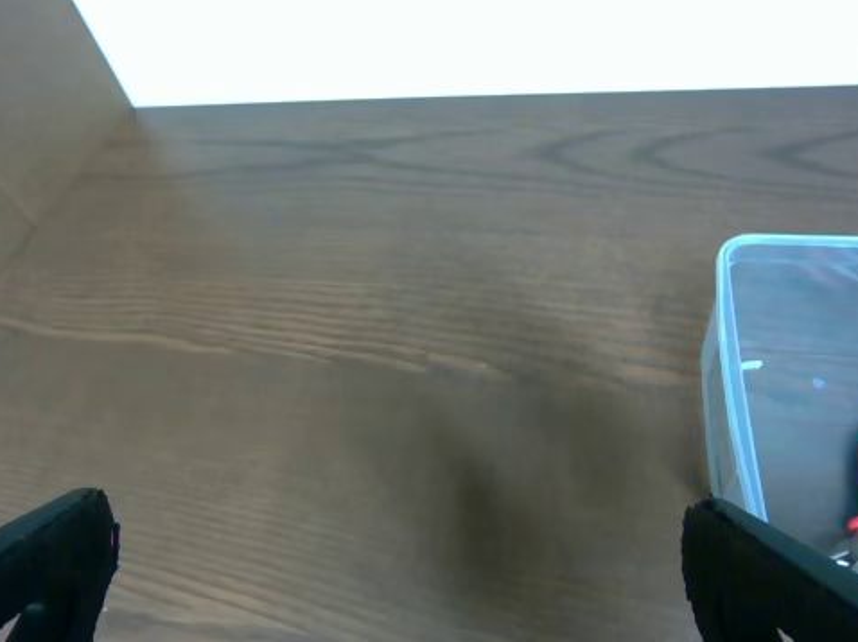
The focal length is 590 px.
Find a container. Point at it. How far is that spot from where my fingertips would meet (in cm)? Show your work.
Where the fingertips would meet: at (395, 526), depth ~ 9.5 cm
Container: at (837, 345), depth ~ 37.9 cm
Ahead = object depth - fingertip depth = 37.9 - 9.5 = 28.4 cm
Right of the fingertips ~ 28.7 cm
Down from the fingertips ~ -1.7 cm
Total distance = sqrt(ahead**2 + right**2 + down**2) = sqrt(28.4**2 + 28.7**2 + (-1.7)**2) = 40.4 cm
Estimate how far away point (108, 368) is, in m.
0.48
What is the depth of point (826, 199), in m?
0.46
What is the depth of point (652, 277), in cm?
43.9
